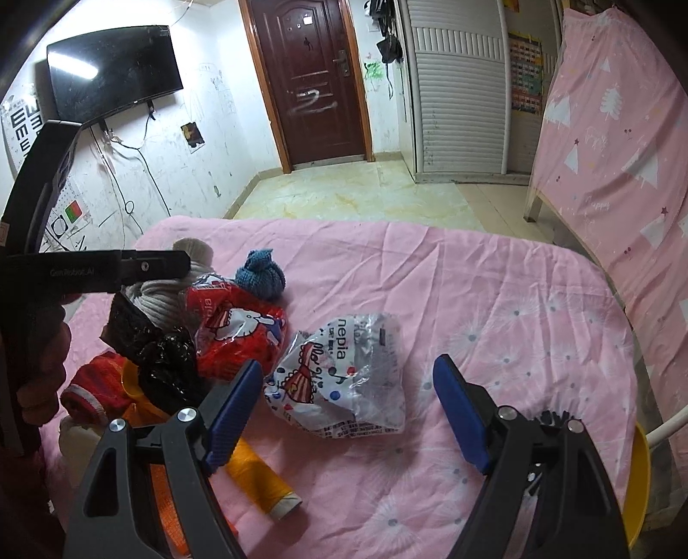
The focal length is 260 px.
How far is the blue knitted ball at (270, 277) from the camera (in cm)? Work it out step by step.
Physical size: about 3.3 cm
Edges: (246, 261), (285, 287)
Apparent size = sqrt((285 - 246)^2 + (287 - 261)^2) = 47 px
Depth = focal length * physical size / apparent size = 260 * 3.3 / 47 = 18.3 cm
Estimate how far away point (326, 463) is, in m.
0.106
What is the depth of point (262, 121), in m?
2.004
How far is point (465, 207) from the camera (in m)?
1.566
